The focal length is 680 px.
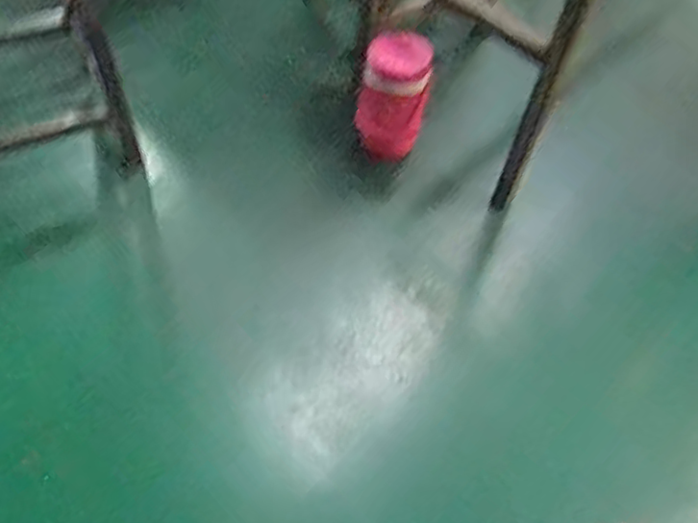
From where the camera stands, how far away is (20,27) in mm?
1295

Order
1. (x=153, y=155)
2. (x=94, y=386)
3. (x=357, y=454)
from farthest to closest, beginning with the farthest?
(x=153, y=155), (x=94, y=386), (x=357, y=454)

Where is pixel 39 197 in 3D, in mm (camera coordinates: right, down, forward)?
(-521, -108, 1144)

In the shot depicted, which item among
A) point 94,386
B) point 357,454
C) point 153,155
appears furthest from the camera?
point 153,155

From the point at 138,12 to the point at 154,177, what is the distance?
28.89 inches

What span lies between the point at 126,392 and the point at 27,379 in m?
0.16

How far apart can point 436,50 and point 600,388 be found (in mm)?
721

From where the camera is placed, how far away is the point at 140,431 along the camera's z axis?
3.859 feet

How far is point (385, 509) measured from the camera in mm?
1028

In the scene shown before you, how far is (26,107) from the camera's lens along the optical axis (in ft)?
4.21

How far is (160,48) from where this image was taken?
1821 millimetres

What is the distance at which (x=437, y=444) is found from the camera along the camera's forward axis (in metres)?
1.07

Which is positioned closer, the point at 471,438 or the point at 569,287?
the point at 471,438

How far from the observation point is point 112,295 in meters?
1.20

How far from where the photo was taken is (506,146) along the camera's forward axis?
45.89 inches

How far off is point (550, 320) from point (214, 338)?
2.108 ft

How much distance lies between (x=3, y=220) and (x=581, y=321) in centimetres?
103.9

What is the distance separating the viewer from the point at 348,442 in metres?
1.05

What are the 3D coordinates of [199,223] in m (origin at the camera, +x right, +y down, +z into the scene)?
(-0.296, -0.075, 1.345)

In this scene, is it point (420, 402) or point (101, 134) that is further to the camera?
point (101, 134)

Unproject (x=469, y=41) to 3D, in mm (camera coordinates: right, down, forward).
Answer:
(197, -359, 1109)

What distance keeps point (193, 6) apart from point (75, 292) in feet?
3.23
